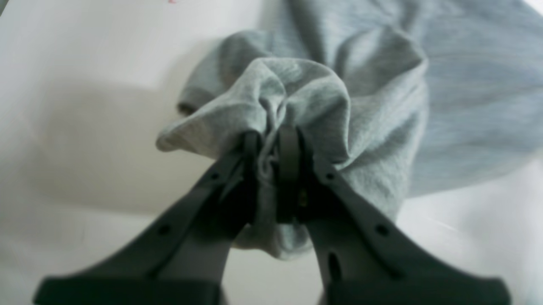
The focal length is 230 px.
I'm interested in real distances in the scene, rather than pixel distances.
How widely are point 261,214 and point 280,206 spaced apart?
11 mm

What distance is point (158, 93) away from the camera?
0.233m

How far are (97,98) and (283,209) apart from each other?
234 mm

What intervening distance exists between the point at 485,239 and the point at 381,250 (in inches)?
10.31

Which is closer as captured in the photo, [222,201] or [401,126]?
[222,201]

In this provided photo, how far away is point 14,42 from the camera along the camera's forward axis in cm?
23.1

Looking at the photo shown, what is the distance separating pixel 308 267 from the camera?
0.692 ft

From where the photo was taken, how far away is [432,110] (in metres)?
0.218

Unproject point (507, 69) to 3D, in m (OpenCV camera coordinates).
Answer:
(0.238, -0.088, 0.232)

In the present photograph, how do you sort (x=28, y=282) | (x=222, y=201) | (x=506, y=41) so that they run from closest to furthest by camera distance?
(x=222, y=201) → (x=28, y=282) → (x=506, y=41)

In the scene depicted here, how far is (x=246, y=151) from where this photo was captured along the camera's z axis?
10.2 centimetres

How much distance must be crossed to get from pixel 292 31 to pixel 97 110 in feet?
0.679

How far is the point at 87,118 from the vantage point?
22.1 cm

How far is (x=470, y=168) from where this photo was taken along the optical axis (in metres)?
0.219

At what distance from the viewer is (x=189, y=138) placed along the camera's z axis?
0.124 metres

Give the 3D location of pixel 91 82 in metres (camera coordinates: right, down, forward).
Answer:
(-0.185, -0.073, 0.229)

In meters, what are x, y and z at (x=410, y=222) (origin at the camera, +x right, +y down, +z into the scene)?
(0.134, 0.066, 0.228)

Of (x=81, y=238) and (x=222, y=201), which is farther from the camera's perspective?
(x=81, y=238)

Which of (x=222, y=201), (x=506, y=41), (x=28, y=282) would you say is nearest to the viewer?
(x=222, y=201)

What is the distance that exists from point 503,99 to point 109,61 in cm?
39.9

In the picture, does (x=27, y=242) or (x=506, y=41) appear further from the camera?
(x=506, y=41)

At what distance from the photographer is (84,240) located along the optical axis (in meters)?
0.198

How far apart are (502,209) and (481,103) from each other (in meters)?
0.112
